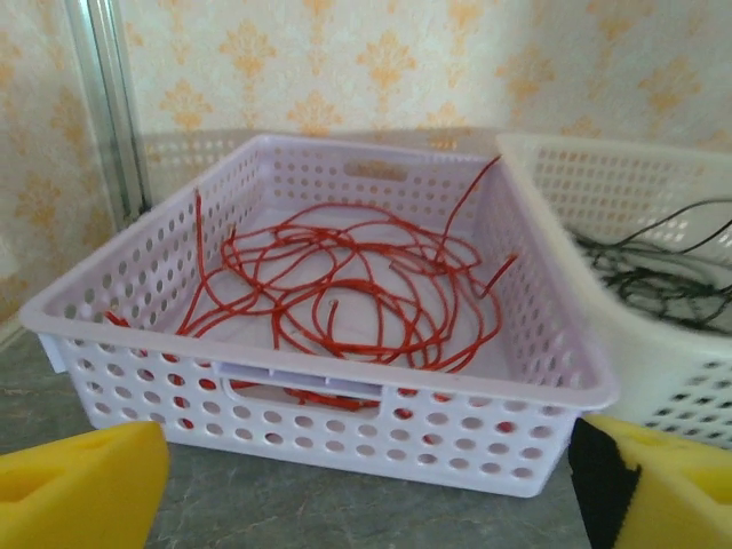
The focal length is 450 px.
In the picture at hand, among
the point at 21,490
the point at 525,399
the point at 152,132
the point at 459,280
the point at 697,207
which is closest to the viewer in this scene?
the point at 21,490

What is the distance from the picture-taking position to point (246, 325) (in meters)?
0.316

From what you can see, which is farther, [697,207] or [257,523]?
[697,207]

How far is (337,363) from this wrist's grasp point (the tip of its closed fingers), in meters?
0.087

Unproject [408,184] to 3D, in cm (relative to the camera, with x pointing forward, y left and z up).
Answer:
(47.0, -5.0, 9.5)

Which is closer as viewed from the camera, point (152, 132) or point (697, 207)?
point (697, 207)

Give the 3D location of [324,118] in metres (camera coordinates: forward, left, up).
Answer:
(0.490, 0.039, 0.171)

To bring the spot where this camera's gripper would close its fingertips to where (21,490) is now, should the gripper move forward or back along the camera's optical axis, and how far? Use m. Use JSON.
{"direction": "back", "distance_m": 0.020}

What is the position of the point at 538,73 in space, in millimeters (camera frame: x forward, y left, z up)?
(452, -180, 204)

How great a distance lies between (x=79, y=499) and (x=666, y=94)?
565mm

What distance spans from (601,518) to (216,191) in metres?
0.349

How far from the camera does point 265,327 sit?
1.040 ft

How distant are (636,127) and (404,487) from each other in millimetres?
448

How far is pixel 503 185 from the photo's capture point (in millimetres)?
391

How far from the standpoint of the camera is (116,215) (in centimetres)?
52.1

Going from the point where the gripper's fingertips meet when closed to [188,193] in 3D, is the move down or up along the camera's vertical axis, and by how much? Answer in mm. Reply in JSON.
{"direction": "up", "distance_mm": 93}

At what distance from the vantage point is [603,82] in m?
0.450

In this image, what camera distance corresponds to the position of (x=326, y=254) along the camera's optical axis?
40.8 centimetres

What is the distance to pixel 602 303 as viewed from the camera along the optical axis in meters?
0.188

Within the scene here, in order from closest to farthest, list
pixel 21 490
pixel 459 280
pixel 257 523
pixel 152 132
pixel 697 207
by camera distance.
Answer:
pixel 21 490 → pixel 257 523 → pixel 459 280 → pixel 697 207 → pixel 152 132

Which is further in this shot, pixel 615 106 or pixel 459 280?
pixel 615 106

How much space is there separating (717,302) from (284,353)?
38.4 centimetres

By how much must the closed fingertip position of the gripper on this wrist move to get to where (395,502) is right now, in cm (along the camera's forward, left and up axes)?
(12.4, -1.6, -7.6)

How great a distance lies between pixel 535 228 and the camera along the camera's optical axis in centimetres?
27.4

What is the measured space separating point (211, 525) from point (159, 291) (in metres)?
0.153

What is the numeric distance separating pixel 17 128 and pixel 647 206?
600 mm

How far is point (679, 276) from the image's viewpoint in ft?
1.344
